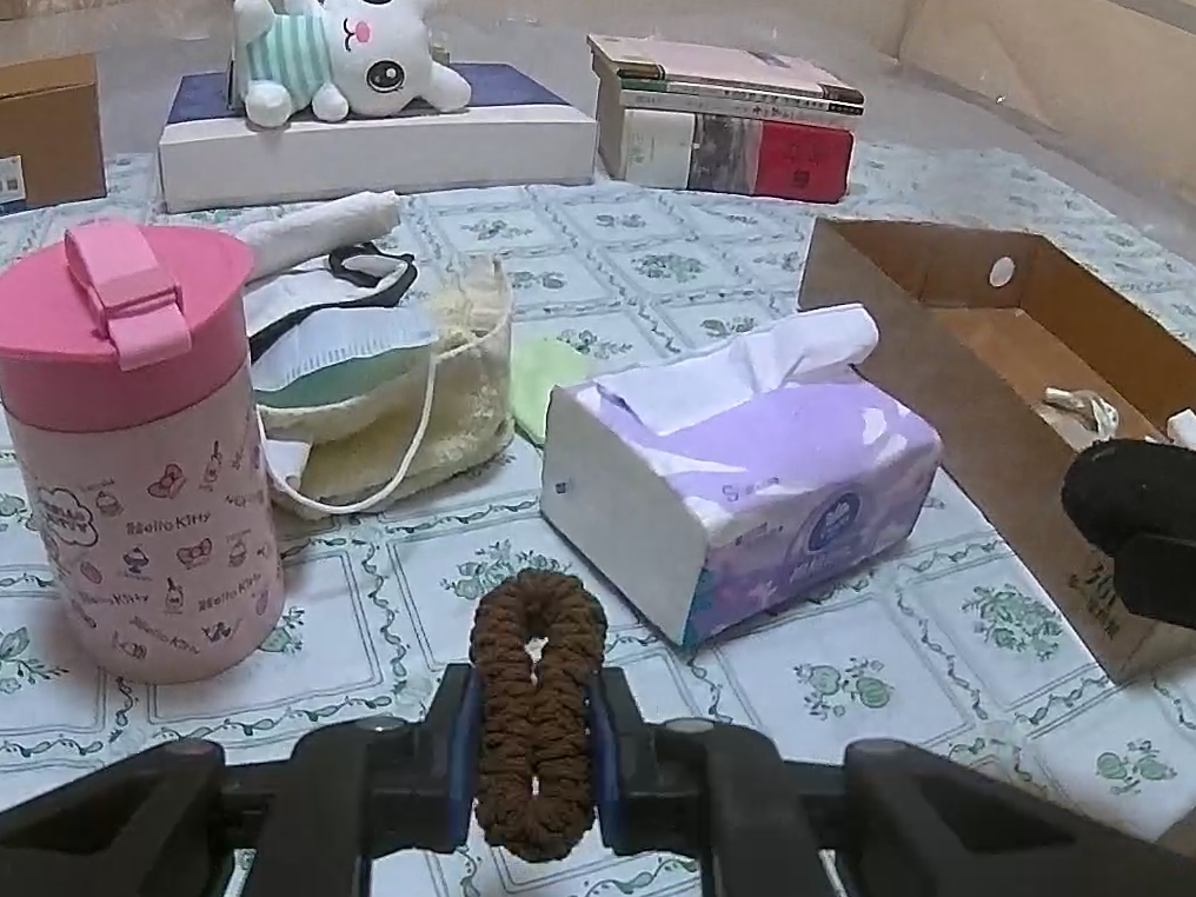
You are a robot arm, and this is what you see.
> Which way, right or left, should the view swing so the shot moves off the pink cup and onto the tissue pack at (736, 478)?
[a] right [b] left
a
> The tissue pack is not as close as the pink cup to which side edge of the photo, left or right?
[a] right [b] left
b
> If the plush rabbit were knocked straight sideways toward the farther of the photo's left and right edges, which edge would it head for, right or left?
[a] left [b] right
b
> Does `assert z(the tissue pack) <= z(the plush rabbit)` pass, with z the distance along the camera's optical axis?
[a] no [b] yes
b
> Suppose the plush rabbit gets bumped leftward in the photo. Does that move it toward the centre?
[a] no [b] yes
a
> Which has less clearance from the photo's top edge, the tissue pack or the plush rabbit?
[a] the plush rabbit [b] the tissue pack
a
